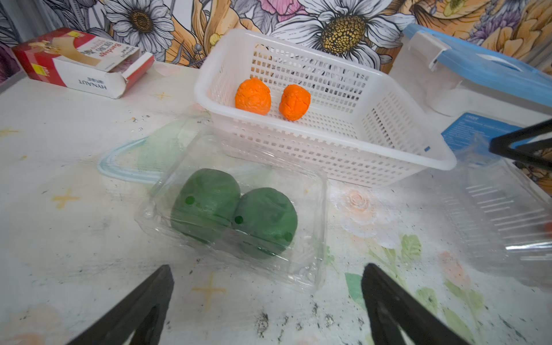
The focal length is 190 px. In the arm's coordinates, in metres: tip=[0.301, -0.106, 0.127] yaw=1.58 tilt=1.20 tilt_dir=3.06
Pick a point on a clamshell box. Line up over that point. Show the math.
Clamshell box: at (308, 209)
Going straight down, the gripper lands at: (241, 311)
Offset right in the image ≈ 0.083 m
Offset up in the image ≈ 0.112 m
Image right, in the arm's axes = (cos(yaw), sin(yaw)) = (cos(1.58), sin(1.58)) = (-0.009, 1.000)
Image up, in the arm's axes = (-sin(yaw), cos(yaw)) = (-1.000, -0.009)
Move = offset right × image right + offset up × image up = 0.083 × (-0.009, 1.000) + 0.112 × (-1.000, -0.009) = (-0.113, 0.082) m
New position = tip + move = (0.301, -0.106) + (-0.113, 0.082) = (0.188, -0.024) m
Distance to move = √((-0.113)² + 0.082²) = 0.140 m
Lined up to begin with (within 0.02 m)? 0.140 ≥ 0.02, so no
